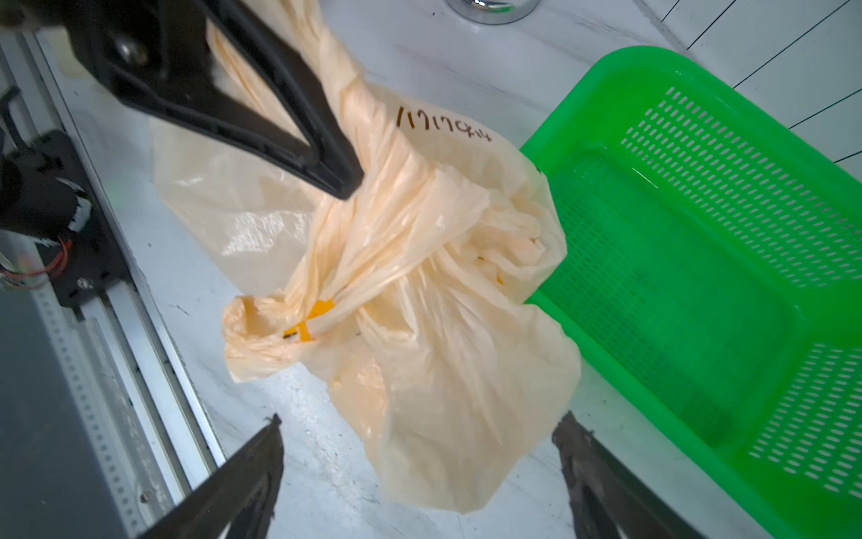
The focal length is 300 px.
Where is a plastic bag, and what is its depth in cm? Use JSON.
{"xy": [429, 324], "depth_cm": 11.7}
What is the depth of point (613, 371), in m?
0.230
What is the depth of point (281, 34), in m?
0.085
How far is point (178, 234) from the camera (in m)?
0.343
